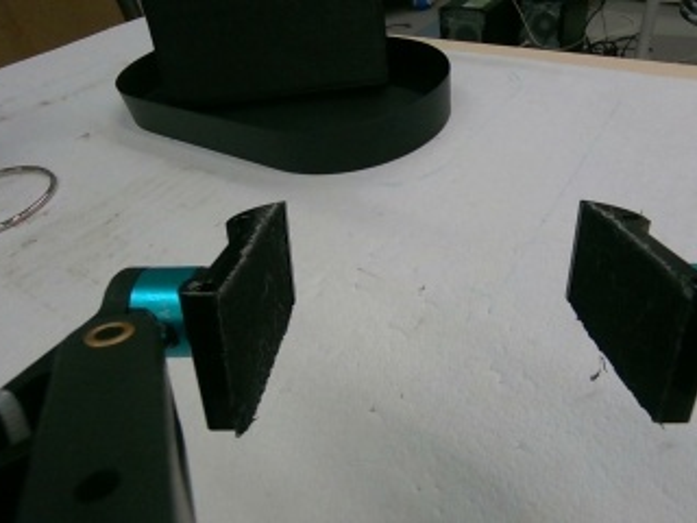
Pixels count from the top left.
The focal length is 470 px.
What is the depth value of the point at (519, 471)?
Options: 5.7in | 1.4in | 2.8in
5.7in
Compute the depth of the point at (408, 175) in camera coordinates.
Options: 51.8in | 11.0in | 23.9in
11.0in
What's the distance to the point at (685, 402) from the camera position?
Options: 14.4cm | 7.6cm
7.6cm
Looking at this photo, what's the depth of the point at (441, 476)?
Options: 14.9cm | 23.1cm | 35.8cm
14.9cm
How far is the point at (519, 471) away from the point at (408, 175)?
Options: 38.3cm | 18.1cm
18.1cm
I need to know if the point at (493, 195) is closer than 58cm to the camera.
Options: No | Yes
Yes
